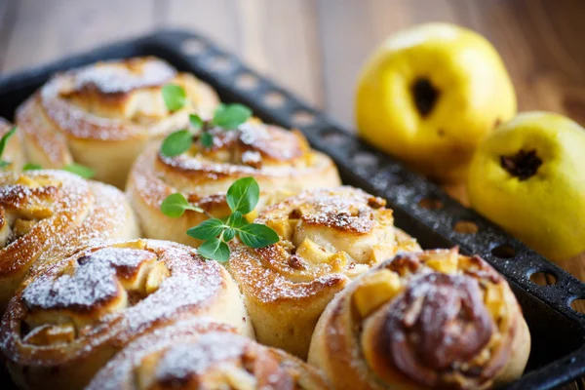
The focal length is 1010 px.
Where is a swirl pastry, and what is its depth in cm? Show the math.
Position in the image: (220, 172)
Opposite edges: (131, 199), (326, 156)
Apparent size = √((326 − 131)² + (199 − 156)²) = 200 px
True size ≈ 8.1 cm
Distance from the camera = focal length × true size ÷ apparent size = 1010 × 8.1 ÷ 200 = 40.9 cm
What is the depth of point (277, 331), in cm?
35.5
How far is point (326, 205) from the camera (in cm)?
37.9
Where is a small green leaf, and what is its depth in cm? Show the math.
Position in the image: (176, 206)
Opposite edges: (161, 205), (202, 210)
Apparent size = √((202 − 161)² + (210 − 205)²) = 41 px
True size ≈ 1.6 cm
Distance from the camera = focal length × true size ÷ apparent size = 1010 × 1.6 ÷ 41 = 39.4 cm
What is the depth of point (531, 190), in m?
0.41
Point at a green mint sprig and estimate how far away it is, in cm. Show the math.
Position in the image: (227, 224)
Opposite edges: (163, 213), (277, 234)
Apparent size = √((277 − 163)² + (234 − 213)²) = 116 px
True size ≈ 4.3 cm
Distance from the camera = focal length × true size ÷ apparent size = 1010 × 4.3 ÷ 116 = 37.4 cm
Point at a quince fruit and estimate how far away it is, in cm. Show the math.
Position in the image: (434, 97)
Opposite edges: (364, 138), (500, 58)
Apparent size = √((500 − 364)² + (138 − 58)²) = 158 px
True size ≈ 7.4 cm
Distance from the camera = focal length × true size ÷ apparent size = 1010 × 7.4 ÷ 158 = 47.3 cm
